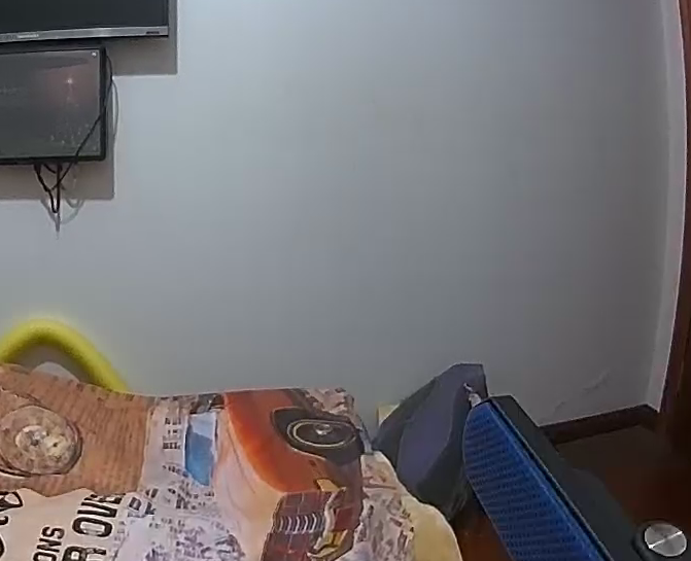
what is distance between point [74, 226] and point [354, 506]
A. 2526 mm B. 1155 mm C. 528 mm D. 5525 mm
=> B
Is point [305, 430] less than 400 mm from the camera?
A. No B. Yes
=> A
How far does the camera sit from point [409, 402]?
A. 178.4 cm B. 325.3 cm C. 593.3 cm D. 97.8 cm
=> A
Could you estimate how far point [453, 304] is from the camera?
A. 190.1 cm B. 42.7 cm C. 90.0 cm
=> A
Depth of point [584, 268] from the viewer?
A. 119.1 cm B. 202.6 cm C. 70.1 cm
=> B
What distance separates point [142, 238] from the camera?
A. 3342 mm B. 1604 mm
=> B
